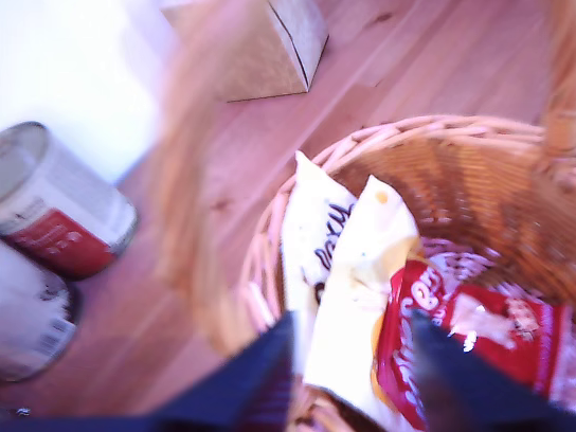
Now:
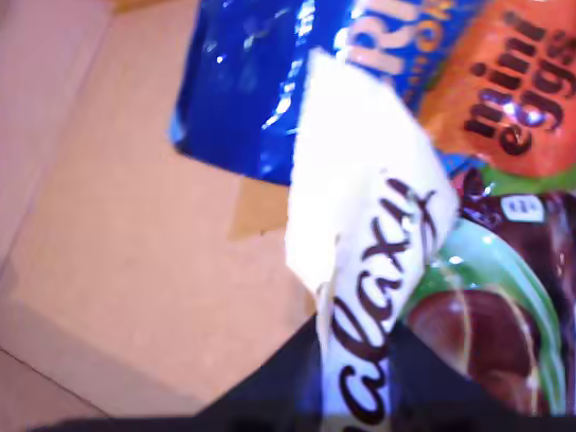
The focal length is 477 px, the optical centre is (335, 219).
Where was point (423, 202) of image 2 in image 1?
out of view
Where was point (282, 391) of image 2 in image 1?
on the gripper
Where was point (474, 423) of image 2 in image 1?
on the gripper
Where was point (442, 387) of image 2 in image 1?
on the gripper
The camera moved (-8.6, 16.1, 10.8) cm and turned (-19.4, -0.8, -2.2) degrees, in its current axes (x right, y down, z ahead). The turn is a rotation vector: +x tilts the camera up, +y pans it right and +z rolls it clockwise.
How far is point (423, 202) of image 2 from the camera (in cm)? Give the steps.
In image 1: out of view, so can't triangulate
Depth: about 11.4 cm
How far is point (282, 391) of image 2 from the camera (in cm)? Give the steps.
In image 1: it moves with the camera, so can't triangulate
Depth: about 8.8 cm
